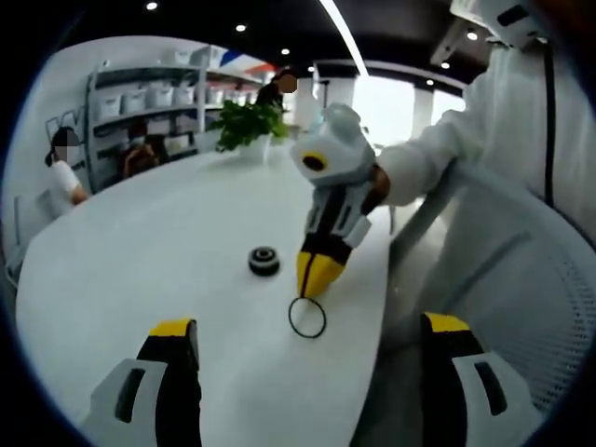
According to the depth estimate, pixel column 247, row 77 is 230.3 cm from the camera.
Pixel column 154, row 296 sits 19.0 cm from the camera.
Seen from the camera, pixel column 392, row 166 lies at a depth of 22.7 cm.
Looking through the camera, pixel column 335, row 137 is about 16.9 cm away.
